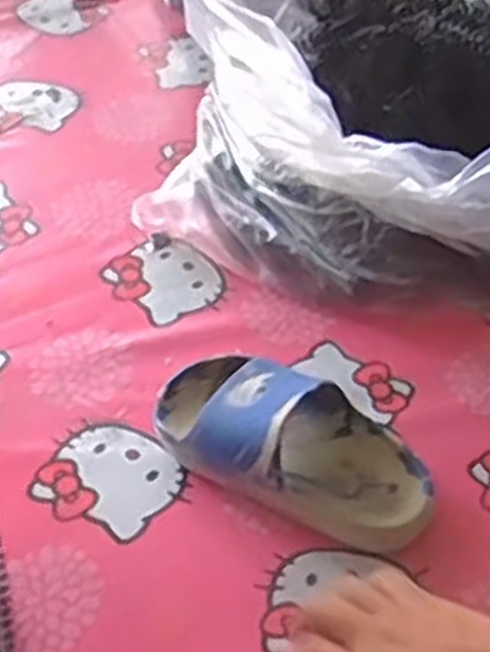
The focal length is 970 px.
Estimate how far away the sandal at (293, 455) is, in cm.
58.3
